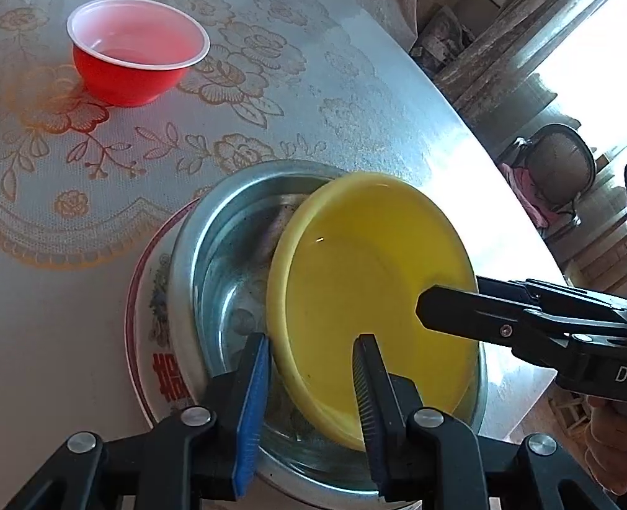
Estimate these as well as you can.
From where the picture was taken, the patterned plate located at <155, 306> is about 15cm away.
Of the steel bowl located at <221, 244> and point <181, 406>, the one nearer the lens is point <181, 406>.
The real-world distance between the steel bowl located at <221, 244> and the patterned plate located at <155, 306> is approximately 4cm.
